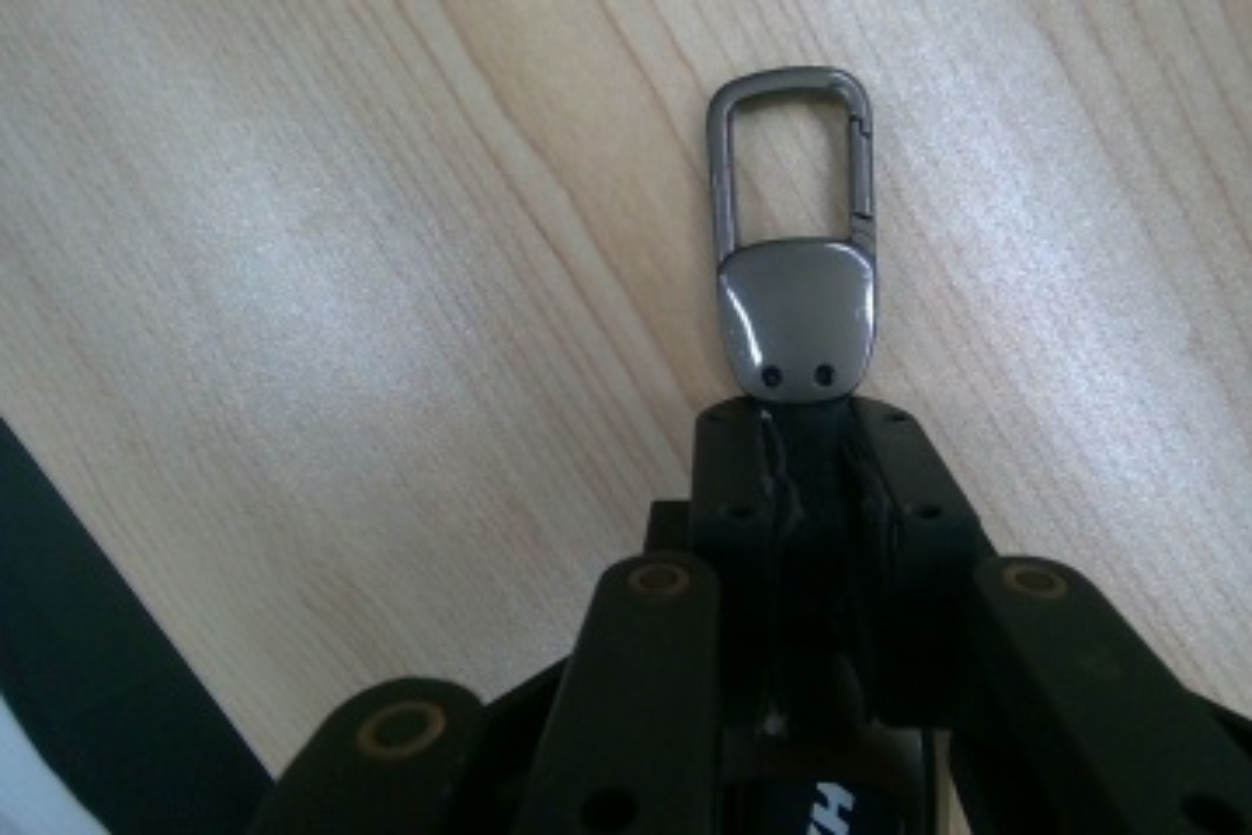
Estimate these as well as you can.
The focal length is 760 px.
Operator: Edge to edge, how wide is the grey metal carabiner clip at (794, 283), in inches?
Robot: about 0.8 in
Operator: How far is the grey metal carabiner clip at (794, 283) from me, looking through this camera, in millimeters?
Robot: about 88 mm
